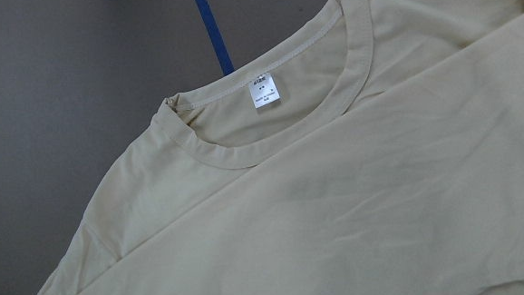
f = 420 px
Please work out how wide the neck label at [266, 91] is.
2.0 centimeters
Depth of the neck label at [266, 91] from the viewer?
33.1 centimeters
